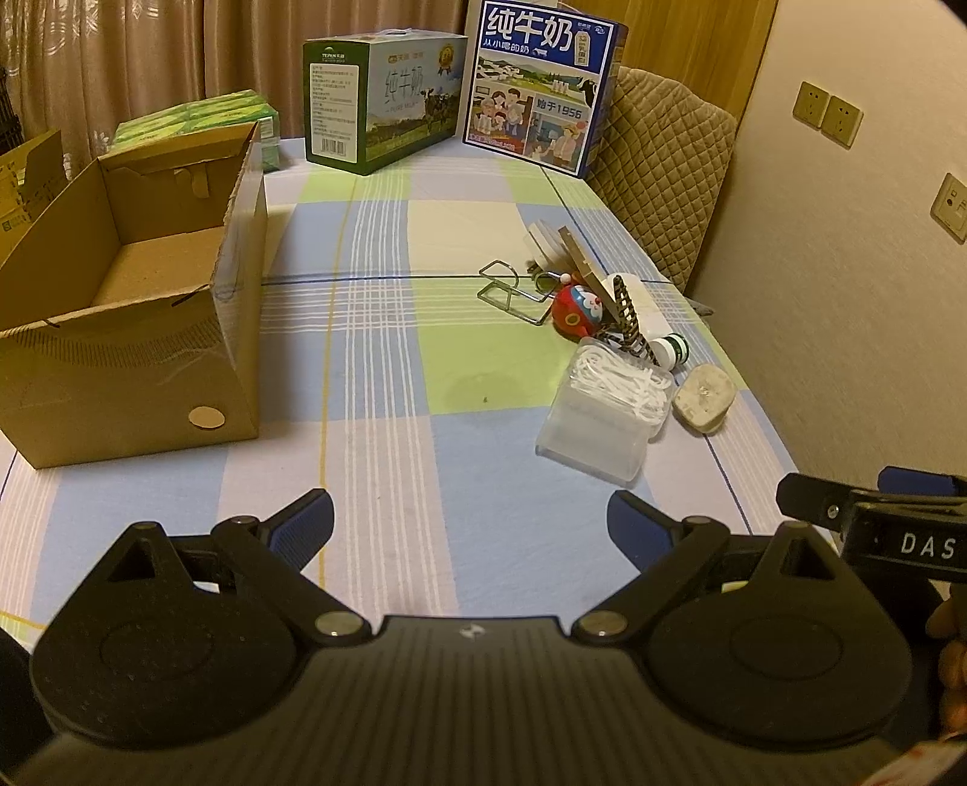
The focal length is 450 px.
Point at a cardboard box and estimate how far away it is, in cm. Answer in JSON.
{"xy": [132, 290], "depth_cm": 37.5}
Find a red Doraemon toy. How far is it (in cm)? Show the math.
Pixel: (575, 309)
Edge pixels: (552, 305), (602, 317)
Size in pixels = √((602 - 552)² + (317 - 305)²) = 51 px
Actual size ≈ 4.5 cm
Distance = focal length × actual size / size in pixels = 450 × 4.5 / 51 = 39.7 cm
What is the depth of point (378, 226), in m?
0.50
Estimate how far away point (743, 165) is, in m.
0.82
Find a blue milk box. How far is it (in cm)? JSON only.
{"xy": [545, 69], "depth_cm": 58.0}
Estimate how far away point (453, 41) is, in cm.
59.1
